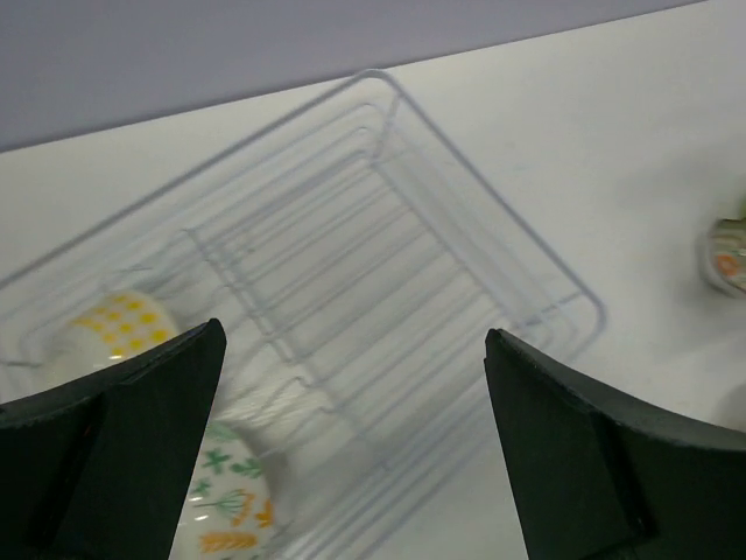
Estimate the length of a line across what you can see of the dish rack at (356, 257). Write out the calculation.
True span ≈ 40.4 cm
Edges: (154, 193), (432, 493)
Span in pixels = √((432 - 154)² + (493 - 193)²) = 409 px
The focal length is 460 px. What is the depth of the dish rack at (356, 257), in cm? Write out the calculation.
Depth = focal length · true span / span in pixels = 460 · 40.4 / 409 = 45.4 cm
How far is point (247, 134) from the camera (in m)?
0.504
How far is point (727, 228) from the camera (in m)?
0.512
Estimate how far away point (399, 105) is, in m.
0.543
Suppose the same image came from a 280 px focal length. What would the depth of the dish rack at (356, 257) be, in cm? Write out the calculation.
Depth = focal length · true span / span in pixels = 280 · 40.4 / 409 = 27.7 cm
